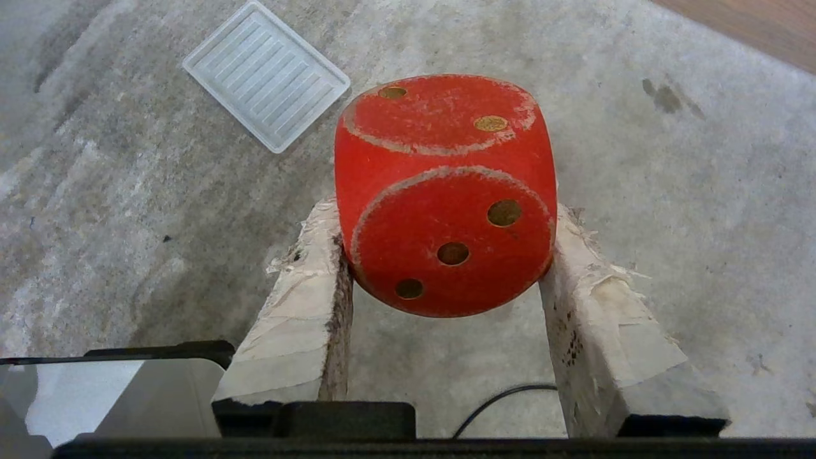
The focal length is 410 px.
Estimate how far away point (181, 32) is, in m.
0.761
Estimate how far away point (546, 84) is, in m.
0.685
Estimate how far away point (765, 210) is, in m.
0.633
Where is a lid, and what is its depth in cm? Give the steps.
Position in the image: (267, 73)
Opposite edges: (229, 112), (301, 37)
Apparent size = √((301 − 229)² + (112 − 37)²) = 104 px
Actual size ≈ 18.6 cm
Distance from the camera = focal length × actual size / apparent size = 410 × 18.6 / 104 = 73.3 cm
